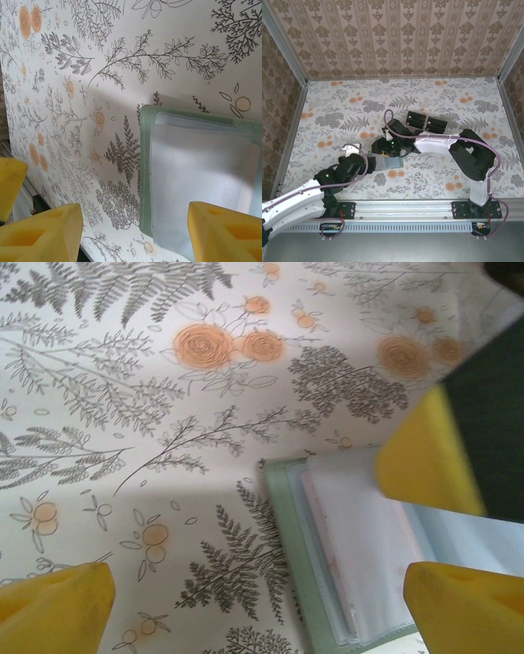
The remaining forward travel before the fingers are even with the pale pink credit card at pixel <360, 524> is 7.2 centimeters.
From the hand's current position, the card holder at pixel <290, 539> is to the right.
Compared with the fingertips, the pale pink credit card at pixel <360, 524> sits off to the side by 5.1 centimeters to the right.
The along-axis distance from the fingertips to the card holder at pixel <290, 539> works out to 6.2 centimeters.
